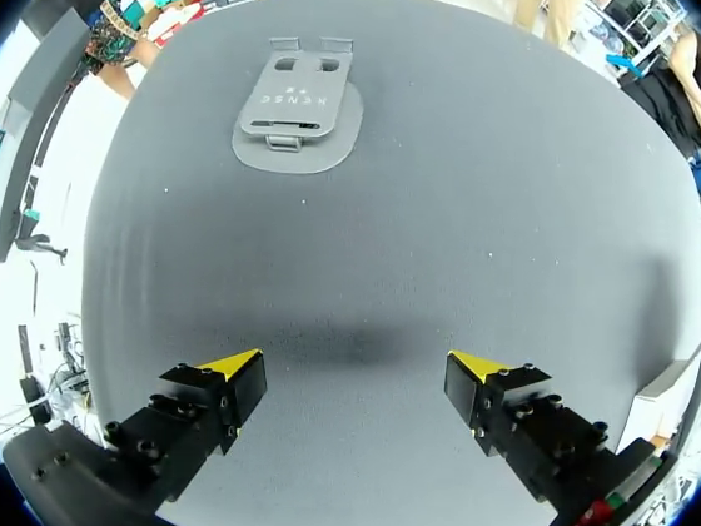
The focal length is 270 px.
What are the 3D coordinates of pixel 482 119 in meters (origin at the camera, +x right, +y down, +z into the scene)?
(0.096, -0.105, 0.155)

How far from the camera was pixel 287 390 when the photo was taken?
135mm

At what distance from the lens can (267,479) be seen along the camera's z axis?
128 millimetres

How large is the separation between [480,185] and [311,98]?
0.385 feet

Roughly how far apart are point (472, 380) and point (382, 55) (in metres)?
0.219

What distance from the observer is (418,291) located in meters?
0.142

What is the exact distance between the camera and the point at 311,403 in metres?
0.135

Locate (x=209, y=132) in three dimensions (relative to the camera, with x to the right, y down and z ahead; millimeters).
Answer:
(-100, -92, 151)

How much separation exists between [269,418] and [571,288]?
0.731ft

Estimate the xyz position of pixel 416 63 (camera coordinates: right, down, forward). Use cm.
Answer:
(5.1, -15.7, 15.9)

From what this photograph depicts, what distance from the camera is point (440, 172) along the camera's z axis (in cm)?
14.9

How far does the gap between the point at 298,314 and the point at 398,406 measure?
3.08 inches

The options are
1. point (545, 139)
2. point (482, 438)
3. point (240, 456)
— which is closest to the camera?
point (482, 438)

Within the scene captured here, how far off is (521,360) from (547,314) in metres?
0.036

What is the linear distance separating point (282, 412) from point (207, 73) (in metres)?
0.263

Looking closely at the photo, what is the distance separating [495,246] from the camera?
14.5cm

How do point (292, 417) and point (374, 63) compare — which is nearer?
point (292, 417)

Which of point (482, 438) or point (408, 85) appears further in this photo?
point (408, 85)

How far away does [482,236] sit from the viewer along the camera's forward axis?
0.478ft

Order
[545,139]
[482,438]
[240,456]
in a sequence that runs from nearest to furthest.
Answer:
[482,438] < [240,456] < [545,139]

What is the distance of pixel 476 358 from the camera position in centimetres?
8.9

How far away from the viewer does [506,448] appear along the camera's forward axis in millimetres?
51

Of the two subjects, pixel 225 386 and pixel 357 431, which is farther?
pixel 357 431
